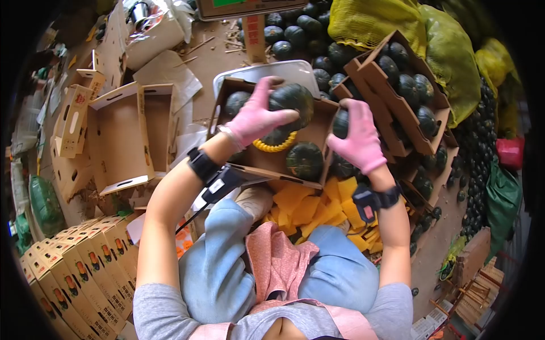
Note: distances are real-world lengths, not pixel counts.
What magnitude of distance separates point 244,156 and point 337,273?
35.9 centimetres

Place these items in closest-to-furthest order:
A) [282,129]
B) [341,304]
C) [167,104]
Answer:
[341,304], [282,129], [167,104]

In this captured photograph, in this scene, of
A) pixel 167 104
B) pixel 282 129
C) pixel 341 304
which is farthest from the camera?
pixel 167 104

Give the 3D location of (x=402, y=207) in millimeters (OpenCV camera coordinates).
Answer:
(256, 69, 257)

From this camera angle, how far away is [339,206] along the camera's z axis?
0.536m

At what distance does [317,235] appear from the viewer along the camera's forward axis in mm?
509

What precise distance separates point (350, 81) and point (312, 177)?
299mm

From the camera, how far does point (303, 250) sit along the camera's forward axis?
1.410 feet

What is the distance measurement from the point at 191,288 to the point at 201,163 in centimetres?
19.1

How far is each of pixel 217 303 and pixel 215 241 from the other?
0.410 feet

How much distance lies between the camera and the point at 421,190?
44.3 cm

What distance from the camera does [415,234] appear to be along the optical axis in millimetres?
597

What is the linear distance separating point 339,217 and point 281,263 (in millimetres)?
263

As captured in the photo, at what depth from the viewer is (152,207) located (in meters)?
0.230

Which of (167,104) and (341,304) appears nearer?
(341,304)

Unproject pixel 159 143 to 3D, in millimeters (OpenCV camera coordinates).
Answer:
(-359, -96, 487)

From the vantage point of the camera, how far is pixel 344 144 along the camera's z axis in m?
0.279

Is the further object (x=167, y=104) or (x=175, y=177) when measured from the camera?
(x=167, y=104)

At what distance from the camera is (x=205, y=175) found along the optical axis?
0.880 feet

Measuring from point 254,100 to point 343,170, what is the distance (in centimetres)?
39.5

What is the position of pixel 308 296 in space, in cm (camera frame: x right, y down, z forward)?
(8.2, 25.3, 28.2)

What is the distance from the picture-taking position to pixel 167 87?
0.445 meters
